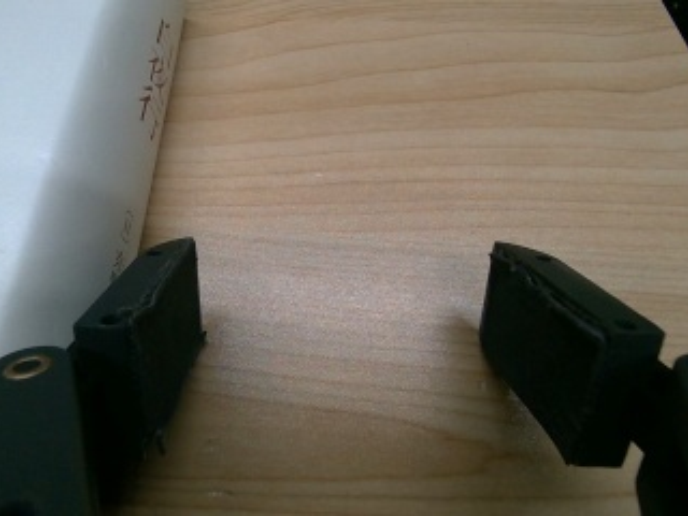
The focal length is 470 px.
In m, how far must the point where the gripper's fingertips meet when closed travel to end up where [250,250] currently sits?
0.024

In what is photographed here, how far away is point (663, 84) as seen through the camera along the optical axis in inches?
6.18

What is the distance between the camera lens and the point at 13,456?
4.6 centimetres

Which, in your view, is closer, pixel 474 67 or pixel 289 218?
pixel 289 218

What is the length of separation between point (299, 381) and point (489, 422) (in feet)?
0.137

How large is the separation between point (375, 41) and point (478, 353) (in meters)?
0.107

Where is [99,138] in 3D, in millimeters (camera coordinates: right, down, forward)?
(-55, -27, 100)

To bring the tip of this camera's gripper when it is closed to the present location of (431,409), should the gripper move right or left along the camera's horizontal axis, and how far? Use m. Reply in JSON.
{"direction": "right", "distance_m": 0.020}

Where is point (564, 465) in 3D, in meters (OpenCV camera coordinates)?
(0.046, 0.043, 0.101)

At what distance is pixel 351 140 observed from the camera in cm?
13.6

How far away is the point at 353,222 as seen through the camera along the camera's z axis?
122 millimetres

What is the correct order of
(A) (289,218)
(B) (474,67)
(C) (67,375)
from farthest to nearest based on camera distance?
(B) (474,67) > (A) (289,218) > (C) (67,375)

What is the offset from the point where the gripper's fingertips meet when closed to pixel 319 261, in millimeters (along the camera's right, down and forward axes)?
(-5, -6, 3)

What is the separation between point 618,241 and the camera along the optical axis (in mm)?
127

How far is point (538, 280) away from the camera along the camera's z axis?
81mm

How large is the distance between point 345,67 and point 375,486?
12.1cm

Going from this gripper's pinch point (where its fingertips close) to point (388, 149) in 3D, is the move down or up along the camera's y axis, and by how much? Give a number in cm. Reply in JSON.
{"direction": "up", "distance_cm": 3.8}

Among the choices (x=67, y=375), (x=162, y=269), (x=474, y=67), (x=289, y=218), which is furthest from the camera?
(x=474, y=67)

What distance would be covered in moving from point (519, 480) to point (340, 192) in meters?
0.078

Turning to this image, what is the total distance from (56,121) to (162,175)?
0.116ft

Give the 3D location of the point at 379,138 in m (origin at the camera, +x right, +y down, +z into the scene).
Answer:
(0.010, -0.035, 0.137)

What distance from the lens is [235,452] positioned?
0.096m

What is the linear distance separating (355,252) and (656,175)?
90 mm

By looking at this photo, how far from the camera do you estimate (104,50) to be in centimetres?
10.6

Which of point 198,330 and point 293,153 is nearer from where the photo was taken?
point 198,330

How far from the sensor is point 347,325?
109mm
